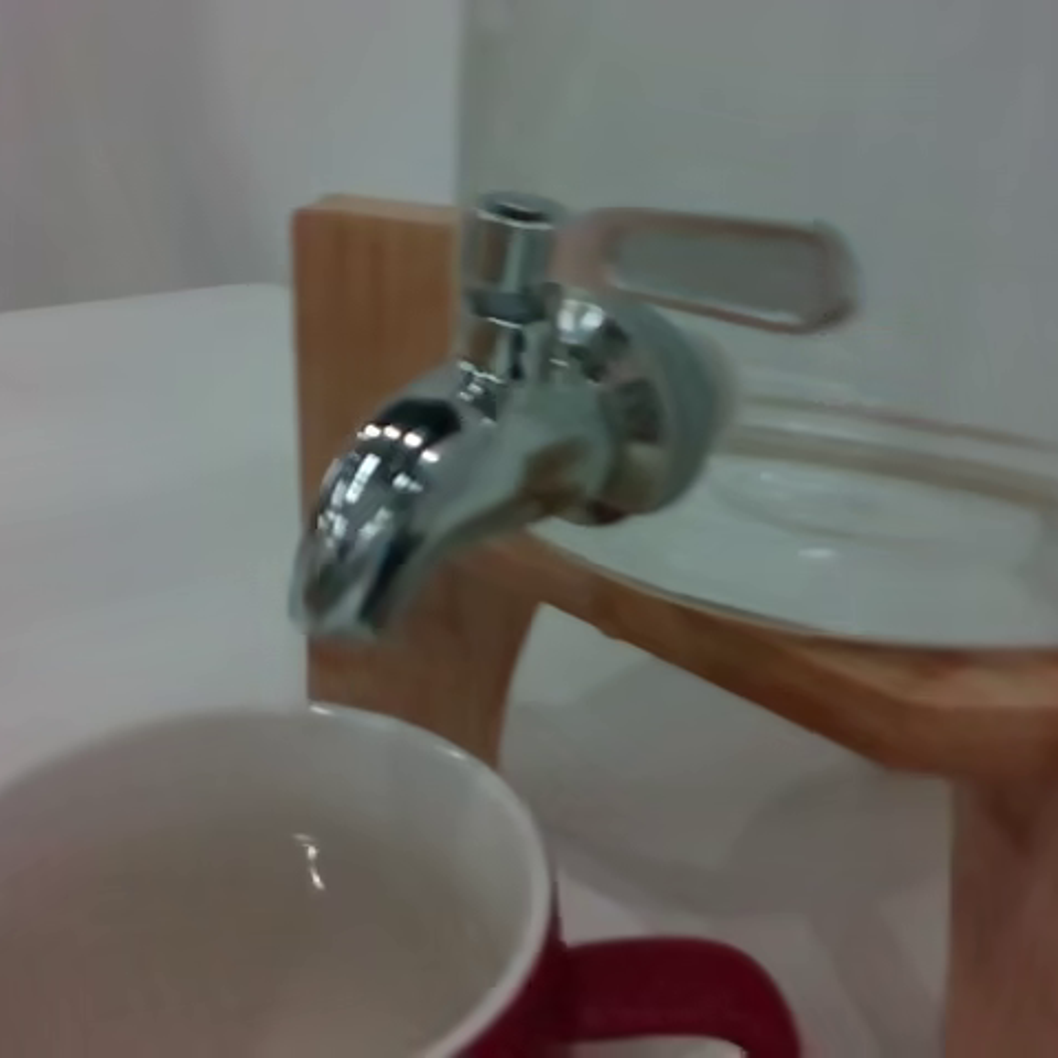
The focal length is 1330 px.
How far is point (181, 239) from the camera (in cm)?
76.3
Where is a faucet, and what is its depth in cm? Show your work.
Location: (578, 408)
Edge pixels: (317, 636), (697, 219)
Size in pixels = √((697 - 317)² + (636 - 219)²) = 564 px
True size ≈ 7.1 cm
Distance = focal length · true size / size in pixels = 1330 · 7.1 / 564 = 16.7 cm
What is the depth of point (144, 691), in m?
0.37
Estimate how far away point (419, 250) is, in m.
0.26
